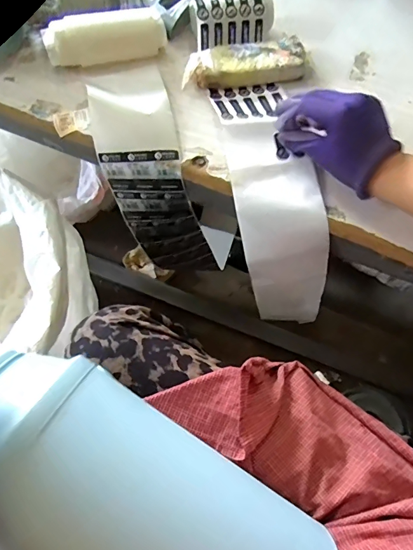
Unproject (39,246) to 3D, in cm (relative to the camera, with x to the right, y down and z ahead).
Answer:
(-21.3, -3.7, 52.1)

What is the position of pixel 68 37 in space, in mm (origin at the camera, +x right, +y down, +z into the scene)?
(-169, -289, 504)

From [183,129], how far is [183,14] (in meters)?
0.184

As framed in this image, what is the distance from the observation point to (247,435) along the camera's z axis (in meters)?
0.382

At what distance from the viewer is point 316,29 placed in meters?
0.588

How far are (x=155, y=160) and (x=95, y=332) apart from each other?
0.695 ft

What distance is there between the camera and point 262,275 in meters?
0.511

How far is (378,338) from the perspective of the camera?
36.27 inches

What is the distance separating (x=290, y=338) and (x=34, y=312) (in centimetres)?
54.1

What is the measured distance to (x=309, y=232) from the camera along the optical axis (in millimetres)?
461

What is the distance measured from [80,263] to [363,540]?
0.460m

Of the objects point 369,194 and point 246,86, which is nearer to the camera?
point 369,194

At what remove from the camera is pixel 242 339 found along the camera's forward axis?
3.031 feet

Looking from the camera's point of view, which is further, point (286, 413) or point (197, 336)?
point (197, 336)

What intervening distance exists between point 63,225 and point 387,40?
20.45 inches

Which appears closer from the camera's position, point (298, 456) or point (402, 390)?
point (298, 456)

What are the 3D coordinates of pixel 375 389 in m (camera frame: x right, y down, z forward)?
(0.350, 0.238, 0.833)

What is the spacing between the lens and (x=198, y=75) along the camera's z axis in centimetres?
51.8

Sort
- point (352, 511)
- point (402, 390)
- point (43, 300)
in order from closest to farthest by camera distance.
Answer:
1. point (352, 511)
2. point (43, 300)
3. point (402, 390)

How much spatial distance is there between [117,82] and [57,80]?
0.078 metres

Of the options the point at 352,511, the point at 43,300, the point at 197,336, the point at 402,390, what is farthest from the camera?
the point at 197,336

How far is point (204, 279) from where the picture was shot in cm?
94.0

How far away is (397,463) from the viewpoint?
0.419 m
